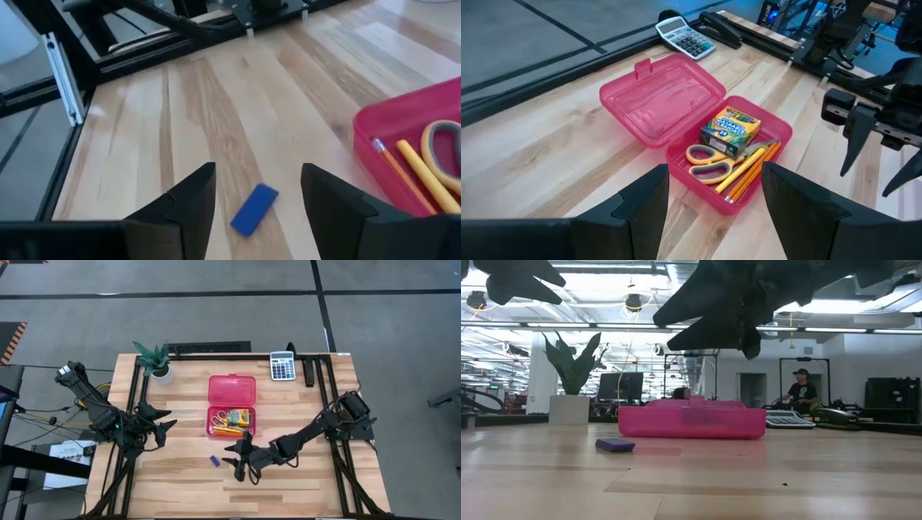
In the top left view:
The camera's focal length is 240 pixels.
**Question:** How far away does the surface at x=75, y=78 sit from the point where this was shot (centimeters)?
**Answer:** 44.4

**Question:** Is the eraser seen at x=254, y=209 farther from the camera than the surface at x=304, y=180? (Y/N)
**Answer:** Y.

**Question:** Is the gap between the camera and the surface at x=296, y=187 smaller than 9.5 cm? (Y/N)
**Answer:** N.

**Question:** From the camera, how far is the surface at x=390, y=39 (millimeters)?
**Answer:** 347

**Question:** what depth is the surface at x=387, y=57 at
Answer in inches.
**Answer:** 12.6

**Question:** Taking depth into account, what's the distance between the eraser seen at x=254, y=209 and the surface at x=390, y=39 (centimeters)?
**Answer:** 32.0

